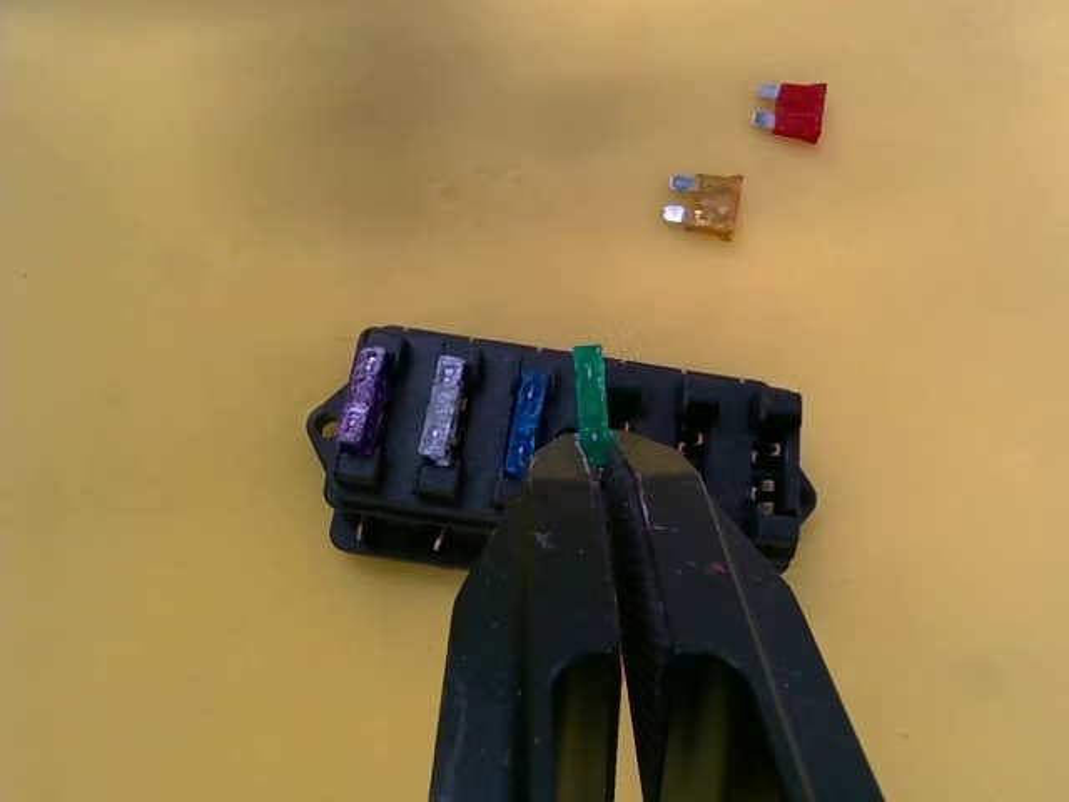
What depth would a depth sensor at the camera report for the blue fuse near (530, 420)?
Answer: about 12.0 cm
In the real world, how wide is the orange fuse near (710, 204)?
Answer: about 1.7 cm
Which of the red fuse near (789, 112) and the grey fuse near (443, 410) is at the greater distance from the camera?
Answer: the red fuse
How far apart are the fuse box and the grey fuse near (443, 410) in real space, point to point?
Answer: about 1.0 cm
